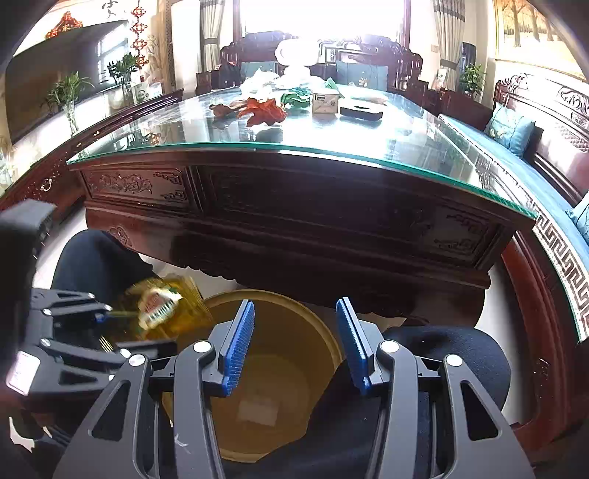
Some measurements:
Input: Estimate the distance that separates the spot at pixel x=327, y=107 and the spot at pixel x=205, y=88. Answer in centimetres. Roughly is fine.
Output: About 214 cm
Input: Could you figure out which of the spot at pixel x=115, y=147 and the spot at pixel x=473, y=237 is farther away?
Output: The spot at pixel x=115, y=147
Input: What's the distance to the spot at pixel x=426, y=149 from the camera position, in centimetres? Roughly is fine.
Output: About 25 cm
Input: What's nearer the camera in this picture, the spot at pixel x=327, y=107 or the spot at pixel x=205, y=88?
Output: The spot at pixel x=327, y=107
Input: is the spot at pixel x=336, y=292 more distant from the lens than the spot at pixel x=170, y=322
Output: Yes
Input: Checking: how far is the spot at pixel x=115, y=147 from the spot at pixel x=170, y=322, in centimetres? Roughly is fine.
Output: About 38 cm
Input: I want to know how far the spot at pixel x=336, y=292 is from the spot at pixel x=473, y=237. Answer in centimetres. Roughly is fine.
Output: About 22 cm
